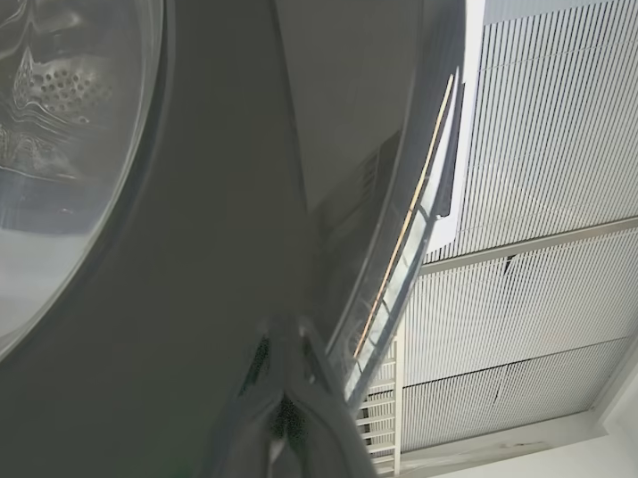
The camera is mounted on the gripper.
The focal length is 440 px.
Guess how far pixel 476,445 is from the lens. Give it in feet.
9.7 feet
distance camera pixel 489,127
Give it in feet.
5.3 feet
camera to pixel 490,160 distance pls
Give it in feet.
5.6 feet
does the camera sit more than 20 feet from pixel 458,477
nope
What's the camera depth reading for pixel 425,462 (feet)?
9.6 feet
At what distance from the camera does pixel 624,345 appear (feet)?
8.6 feet
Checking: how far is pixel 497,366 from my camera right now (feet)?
8.2 feet
